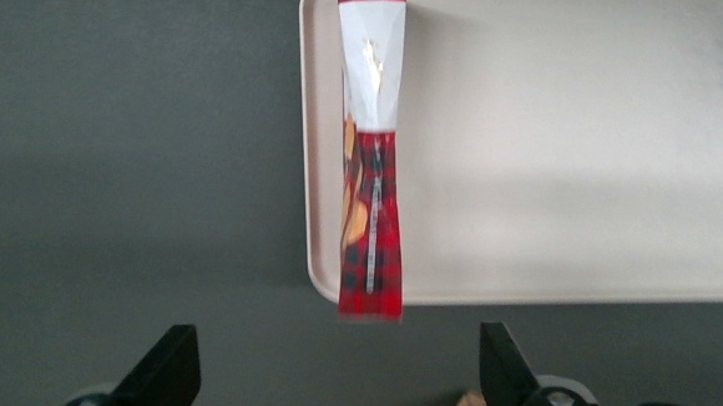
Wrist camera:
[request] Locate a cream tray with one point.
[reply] <566, 117>
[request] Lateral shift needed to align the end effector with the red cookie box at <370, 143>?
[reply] 1.2 cm to the right.
